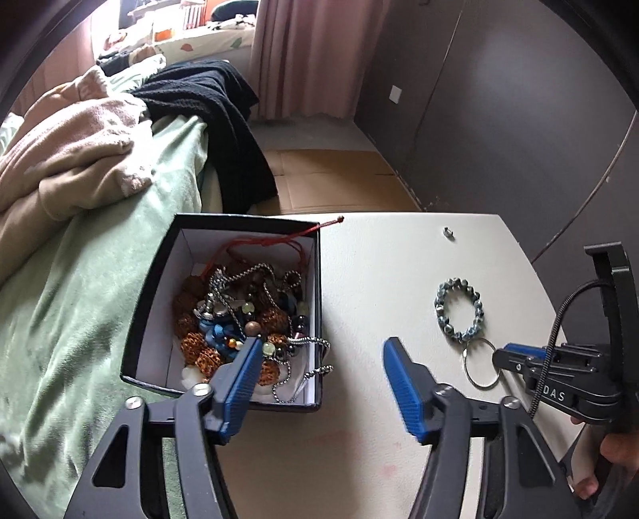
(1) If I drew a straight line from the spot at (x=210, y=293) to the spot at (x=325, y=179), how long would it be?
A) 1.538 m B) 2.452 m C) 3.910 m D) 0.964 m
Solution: D)
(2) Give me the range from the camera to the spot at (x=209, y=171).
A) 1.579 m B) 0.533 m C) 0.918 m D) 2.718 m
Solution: B)
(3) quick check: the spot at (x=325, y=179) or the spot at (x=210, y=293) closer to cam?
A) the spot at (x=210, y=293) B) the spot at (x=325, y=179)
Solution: A)
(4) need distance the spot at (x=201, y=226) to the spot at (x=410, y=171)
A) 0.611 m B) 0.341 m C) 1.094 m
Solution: C)
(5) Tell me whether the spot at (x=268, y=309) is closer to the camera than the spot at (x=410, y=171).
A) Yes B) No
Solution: A)
